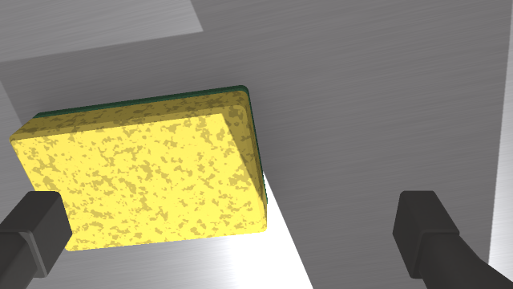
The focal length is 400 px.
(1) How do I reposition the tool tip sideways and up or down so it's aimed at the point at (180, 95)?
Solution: Left 2.9 centimeters, up 0.4 centimeters.
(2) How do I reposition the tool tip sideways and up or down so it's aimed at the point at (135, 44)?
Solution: Left 4.8 centimeters, up 2.7 centimeters.
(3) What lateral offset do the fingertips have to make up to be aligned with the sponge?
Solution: Left 4.1 centimeters.
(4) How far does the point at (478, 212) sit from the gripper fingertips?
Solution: About 16.5 centimeters.
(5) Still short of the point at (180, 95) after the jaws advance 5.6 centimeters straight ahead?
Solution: Yes.
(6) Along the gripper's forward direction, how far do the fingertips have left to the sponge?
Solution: About 5.9 centimeters.
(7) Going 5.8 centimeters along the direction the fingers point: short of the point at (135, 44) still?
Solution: Yes.
